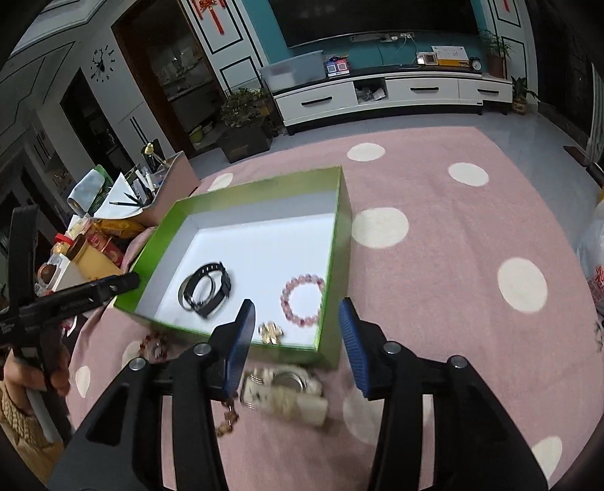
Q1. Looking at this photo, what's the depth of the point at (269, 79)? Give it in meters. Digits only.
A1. 1.40

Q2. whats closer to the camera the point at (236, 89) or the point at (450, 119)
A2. point at (450, 119)

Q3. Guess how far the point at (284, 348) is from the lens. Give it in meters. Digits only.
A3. 0.14

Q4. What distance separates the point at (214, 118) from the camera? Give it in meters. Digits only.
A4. 3.14

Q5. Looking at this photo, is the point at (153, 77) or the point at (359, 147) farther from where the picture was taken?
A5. point at (153, 77)

